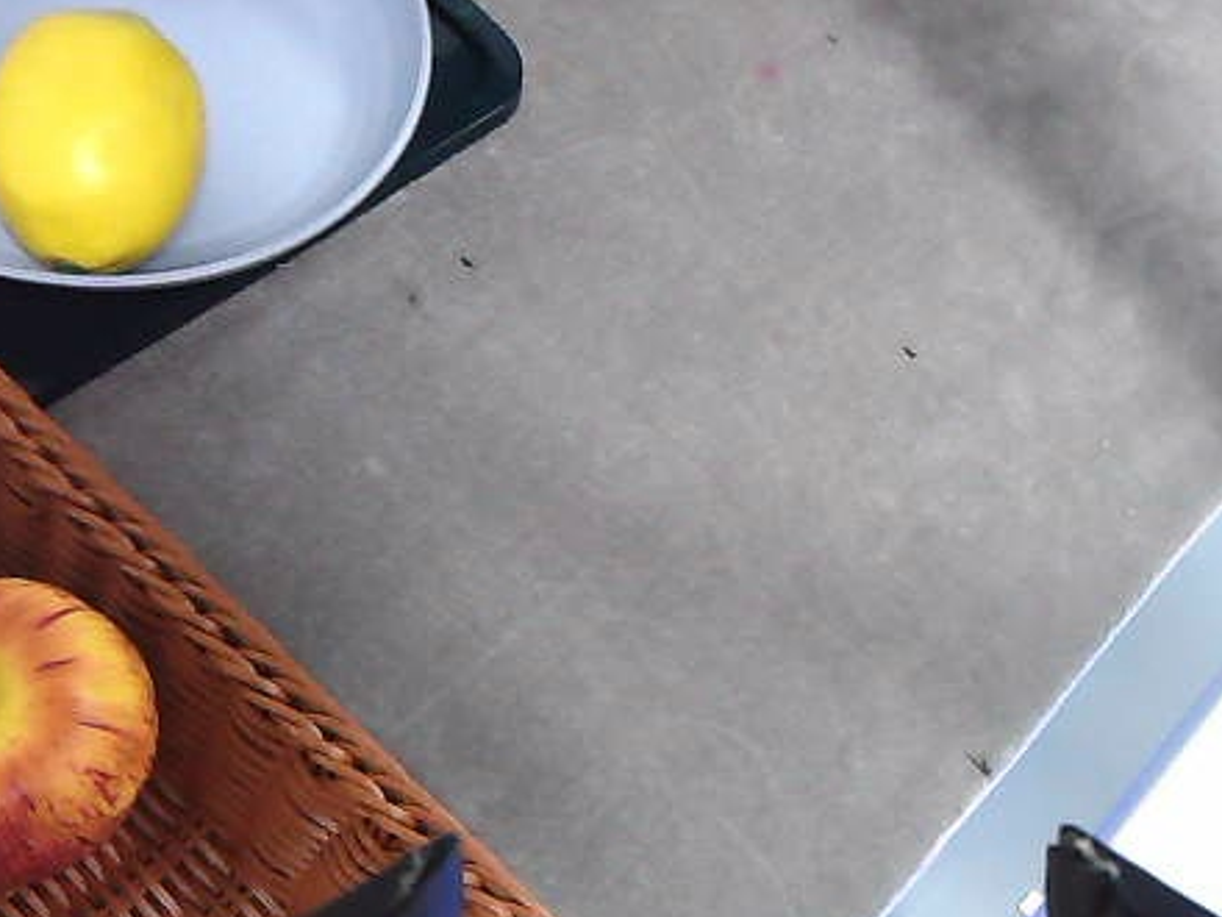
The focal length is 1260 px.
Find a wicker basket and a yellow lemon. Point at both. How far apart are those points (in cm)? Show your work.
Wicker basket: at (270, 868), depth ≈ 33.7 cm
Yellow lemon: at (93, 134), depth ≈ 35.8 cm
Offset in the image plane ≈ 21.2 cm
Depth offset = 35.8 - 33.7 = 2.1 cm
Straight-line distance = √(offset in the image plane² + depth offset²) = √(21.2² + 2.1²) = 21.3 cm
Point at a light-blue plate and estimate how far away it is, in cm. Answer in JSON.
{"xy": [323, 65], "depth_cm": 44.8}
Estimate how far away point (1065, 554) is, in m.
0.475
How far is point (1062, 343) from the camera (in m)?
0.513
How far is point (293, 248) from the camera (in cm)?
42.4
